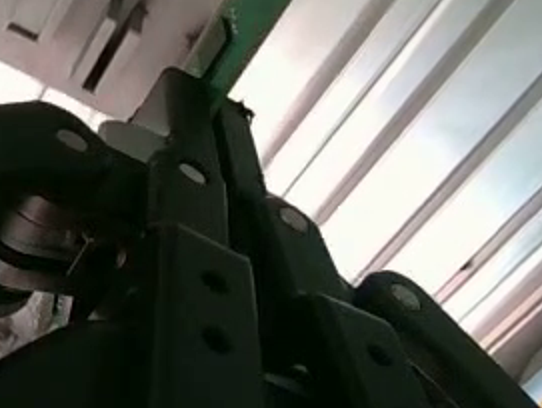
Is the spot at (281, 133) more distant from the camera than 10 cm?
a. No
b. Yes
b.
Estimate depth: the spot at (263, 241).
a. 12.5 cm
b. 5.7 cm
a.
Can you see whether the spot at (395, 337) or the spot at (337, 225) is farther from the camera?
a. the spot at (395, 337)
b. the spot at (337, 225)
b.
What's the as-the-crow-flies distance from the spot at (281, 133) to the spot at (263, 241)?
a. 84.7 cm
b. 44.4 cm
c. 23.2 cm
c.
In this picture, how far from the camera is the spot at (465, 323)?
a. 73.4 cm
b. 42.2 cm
b.
